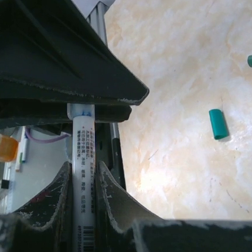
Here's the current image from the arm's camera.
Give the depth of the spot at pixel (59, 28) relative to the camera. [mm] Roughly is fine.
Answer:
131
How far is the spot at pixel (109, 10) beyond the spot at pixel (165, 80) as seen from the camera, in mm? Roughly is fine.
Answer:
192
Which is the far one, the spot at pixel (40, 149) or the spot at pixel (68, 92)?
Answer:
spot at pixel (40, 149)
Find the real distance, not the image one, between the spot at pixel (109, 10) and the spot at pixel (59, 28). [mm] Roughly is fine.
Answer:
463
